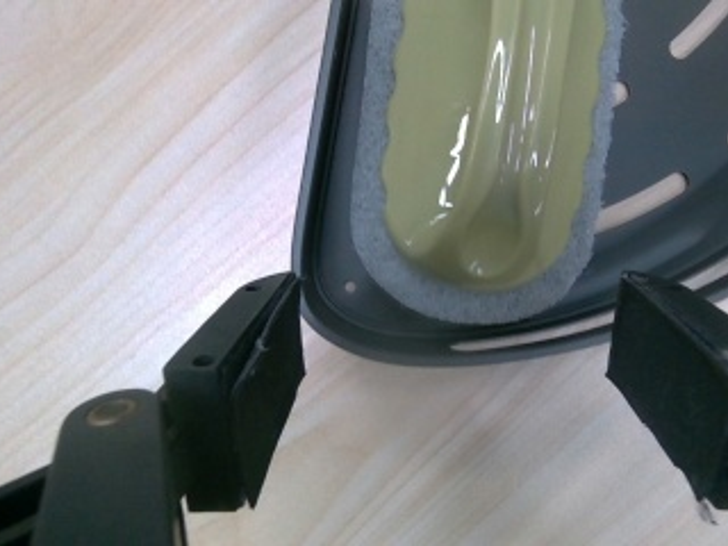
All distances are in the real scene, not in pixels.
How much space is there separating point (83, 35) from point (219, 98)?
50 millimetres

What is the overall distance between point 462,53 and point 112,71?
0.12 m

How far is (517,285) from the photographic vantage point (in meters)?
0.14

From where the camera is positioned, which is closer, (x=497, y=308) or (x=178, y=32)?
(x=497, y=308)

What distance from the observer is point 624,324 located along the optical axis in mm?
92

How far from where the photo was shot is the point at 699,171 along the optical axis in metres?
0.17

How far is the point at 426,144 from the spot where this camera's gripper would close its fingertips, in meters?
0.05

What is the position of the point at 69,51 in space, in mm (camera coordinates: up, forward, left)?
(75, 177, 99)

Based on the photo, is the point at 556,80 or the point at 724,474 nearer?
the point at 724,474

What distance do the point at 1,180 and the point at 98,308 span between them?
0.177ft

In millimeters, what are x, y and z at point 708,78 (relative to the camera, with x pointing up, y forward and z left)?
(72, 169, -127)

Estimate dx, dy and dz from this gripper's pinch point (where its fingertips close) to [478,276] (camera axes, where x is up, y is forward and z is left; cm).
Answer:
(0.7, 2.9, -1.3)

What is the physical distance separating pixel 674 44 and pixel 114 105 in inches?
7.89

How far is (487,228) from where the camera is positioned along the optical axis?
0.448 feet

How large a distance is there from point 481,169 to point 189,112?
0.11 m

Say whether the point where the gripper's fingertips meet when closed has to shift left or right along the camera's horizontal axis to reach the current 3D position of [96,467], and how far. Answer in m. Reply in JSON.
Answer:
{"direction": "left", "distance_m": 0.051}

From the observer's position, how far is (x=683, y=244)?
17.3 cm

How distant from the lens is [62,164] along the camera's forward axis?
0.18 m

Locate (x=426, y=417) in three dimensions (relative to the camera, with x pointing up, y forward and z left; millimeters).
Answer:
(-53, 181, -23)

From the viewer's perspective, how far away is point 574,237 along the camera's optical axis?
0.15 m

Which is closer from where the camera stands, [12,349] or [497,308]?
[497,308]

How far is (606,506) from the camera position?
0.596 feet

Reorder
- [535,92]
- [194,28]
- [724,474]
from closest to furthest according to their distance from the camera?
[724,474] < [535,92] < [194,28]

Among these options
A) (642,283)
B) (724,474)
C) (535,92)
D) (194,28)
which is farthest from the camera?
(194,28)

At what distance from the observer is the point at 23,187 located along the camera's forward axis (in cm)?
18.0

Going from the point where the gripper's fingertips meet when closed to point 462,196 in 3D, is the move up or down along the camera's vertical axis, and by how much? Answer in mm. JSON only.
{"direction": "up", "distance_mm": 29}

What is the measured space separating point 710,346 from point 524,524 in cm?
14.3
